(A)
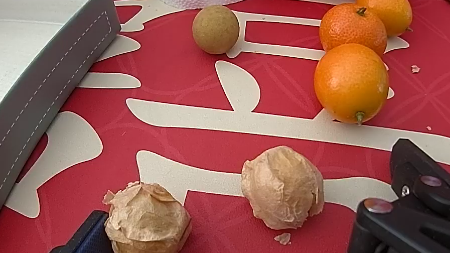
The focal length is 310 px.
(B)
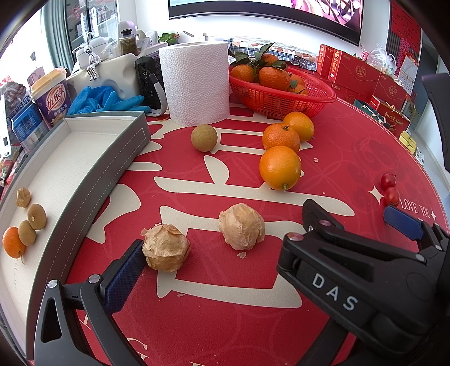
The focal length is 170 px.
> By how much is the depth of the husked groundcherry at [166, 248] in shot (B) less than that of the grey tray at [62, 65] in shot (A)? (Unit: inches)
1.8 in
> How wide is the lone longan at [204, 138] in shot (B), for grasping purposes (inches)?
1.0 in
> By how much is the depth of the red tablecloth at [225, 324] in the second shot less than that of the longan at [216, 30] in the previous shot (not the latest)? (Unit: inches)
2.7 in
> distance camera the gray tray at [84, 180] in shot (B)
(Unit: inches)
4.0 in
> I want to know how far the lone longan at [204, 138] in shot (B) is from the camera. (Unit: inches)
6.0 in
